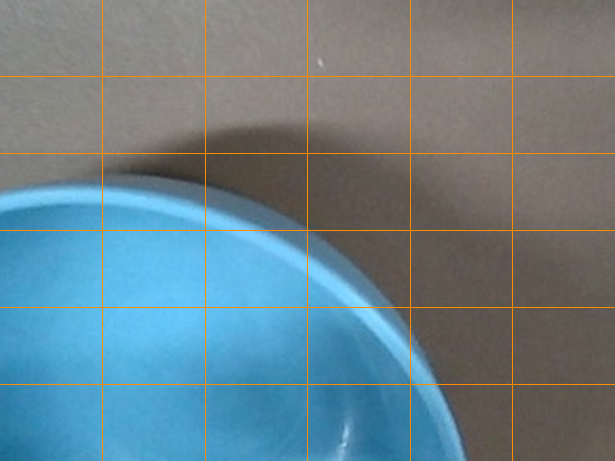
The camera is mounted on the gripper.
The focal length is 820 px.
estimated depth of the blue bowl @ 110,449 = 21.0 cm
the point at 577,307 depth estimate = 19.2 cm
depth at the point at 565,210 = 18.5 cm
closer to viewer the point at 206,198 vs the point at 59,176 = the point at 206,198
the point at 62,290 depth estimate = 19.3 cm
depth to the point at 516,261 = 19.0 cm
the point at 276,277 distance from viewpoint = 19.1 cm
